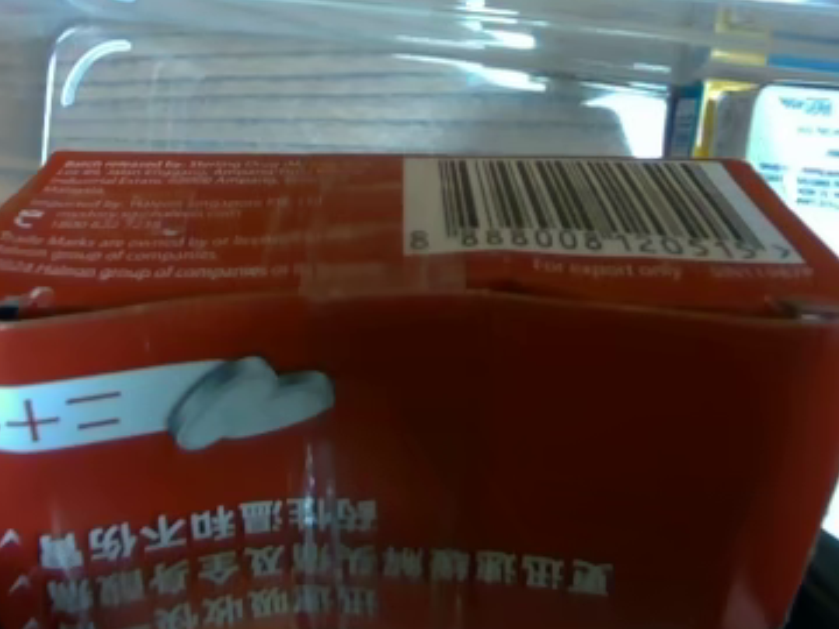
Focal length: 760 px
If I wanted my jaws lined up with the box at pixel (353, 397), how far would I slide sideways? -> 0.2 cm to the left
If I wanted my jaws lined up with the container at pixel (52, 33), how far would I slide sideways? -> 11.4 cm to the left
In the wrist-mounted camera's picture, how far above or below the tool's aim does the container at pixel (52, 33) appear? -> 2.2 cm up
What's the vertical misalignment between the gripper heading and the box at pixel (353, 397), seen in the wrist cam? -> 3.6 cm up
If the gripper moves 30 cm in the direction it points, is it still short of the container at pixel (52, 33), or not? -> No
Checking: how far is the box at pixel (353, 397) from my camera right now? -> 5.6 cm
